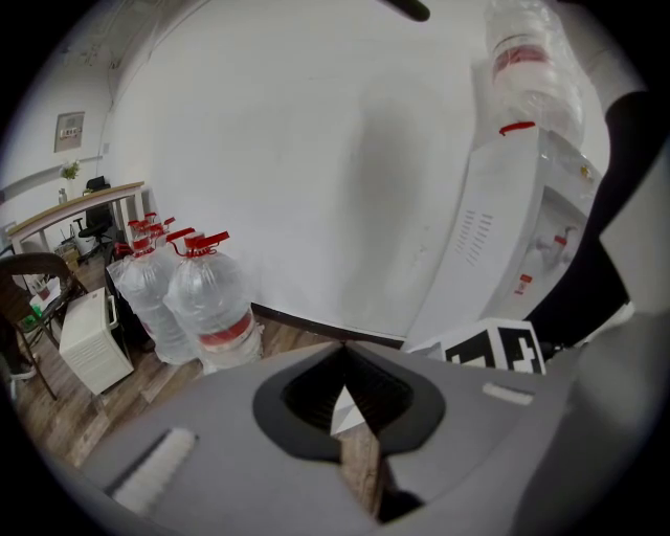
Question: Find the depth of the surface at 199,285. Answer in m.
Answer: 0.353 meters

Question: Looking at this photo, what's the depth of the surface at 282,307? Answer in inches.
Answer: 28.7 inches

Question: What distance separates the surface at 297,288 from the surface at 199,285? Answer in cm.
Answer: 37.1 centimeters

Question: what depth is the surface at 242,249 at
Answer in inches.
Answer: 25.0 inches

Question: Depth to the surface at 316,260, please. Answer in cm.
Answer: 57.5 centimeters

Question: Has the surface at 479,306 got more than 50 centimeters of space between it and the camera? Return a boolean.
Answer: false

